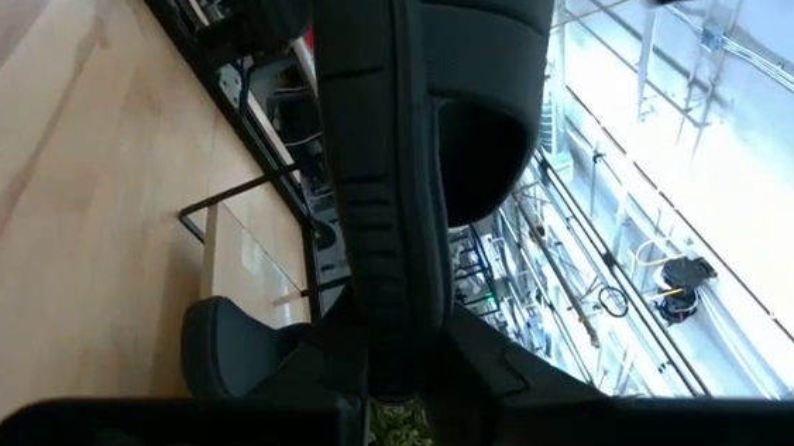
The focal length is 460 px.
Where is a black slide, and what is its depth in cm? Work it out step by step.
Pixel: (381, 146)
Edge pixels: (333, 187), (439, 175)
Apparent size = √((439 − 333)² + (187 − 175)²) = 107 px
Real size ≈ 1.9 cm
Distance from the camera = focal length × real size ÷ apparent size = 460 × 1.9 ÷ 107 = 8.2 cm
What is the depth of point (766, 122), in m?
2.80
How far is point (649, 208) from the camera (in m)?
3.96
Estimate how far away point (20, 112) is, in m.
0.30
